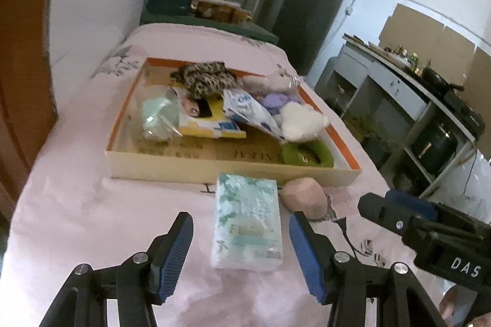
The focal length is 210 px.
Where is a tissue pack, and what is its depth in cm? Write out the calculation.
Location: (247, 224)
Opposite edges: (214, 221), (281, 225)
Size in pixels = √((281 - 214)² + (225 - 221)²) = 67 px
True size ≈ 5.2 cm
Distance = focal length × true size / size in pixels = 210 × 5.2 / 67 = 16.3 cm
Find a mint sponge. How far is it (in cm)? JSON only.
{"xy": [157, 117], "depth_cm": 19.2}
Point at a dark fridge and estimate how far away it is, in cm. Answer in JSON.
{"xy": [305, 10], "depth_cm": 179.2}
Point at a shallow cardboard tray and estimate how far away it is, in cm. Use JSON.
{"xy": [210, 167], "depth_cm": 18.5}
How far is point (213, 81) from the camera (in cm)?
25.4
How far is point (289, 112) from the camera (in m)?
0.248
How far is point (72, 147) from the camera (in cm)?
17.4
